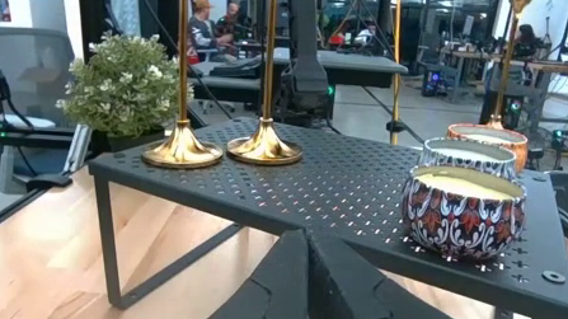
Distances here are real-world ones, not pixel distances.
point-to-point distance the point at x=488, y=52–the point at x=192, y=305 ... 5.11 m
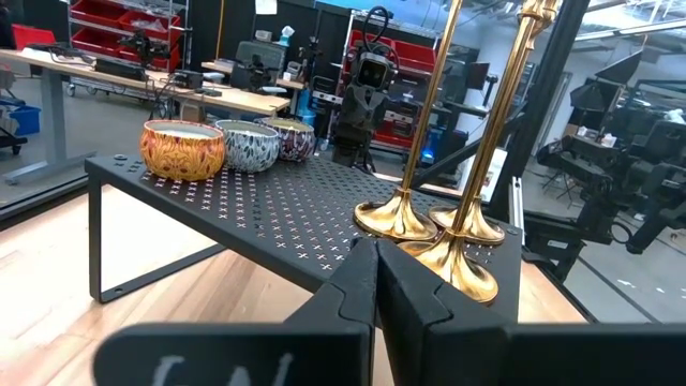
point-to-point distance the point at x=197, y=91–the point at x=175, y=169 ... 2.07 m
